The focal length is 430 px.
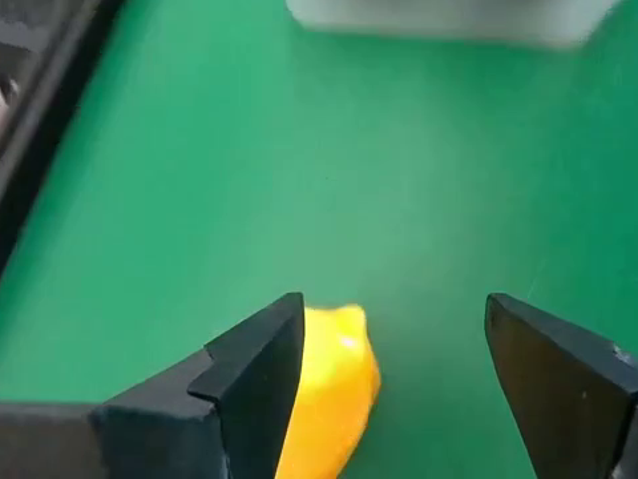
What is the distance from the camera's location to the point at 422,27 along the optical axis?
0.232 meters

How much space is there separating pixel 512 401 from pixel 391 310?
0.305 feet

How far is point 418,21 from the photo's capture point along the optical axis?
0.749ft

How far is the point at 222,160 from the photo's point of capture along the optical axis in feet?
0.733

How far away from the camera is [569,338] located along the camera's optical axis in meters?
0.074

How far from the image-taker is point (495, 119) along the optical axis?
0.702 ft

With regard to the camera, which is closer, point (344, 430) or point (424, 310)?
point (344, 430)

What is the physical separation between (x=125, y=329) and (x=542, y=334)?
17.7 cm

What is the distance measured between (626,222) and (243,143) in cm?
19.0

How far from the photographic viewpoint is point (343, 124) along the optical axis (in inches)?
8.79

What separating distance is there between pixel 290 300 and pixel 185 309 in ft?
0.364

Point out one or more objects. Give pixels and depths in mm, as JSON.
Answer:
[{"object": "small yellow lemon", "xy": [327, 393], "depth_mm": 137}]

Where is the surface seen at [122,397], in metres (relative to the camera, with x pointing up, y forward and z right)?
(-0.022, 0.063, -0.028)

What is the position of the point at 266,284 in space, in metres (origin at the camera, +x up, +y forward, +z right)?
(-0.020, 0.197, -0.023)

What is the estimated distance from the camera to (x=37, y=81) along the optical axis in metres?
0.245

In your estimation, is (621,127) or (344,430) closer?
(344,430)

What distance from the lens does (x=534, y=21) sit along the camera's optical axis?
214 mm

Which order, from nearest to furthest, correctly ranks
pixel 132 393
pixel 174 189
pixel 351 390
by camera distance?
pixel 132 393 < pixel 351 390 < pixel 174 189
